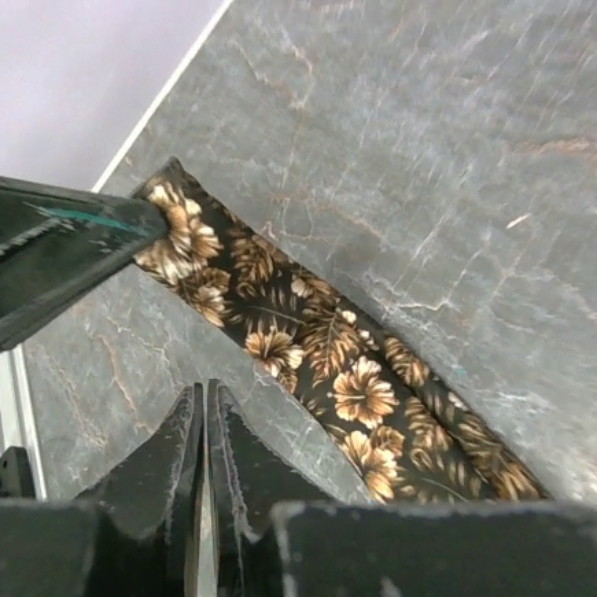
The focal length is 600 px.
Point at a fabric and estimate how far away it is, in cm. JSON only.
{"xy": [426, 453], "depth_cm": 19.0}
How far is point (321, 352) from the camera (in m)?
0.208
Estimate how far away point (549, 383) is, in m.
0.182
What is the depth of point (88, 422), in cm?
36.6
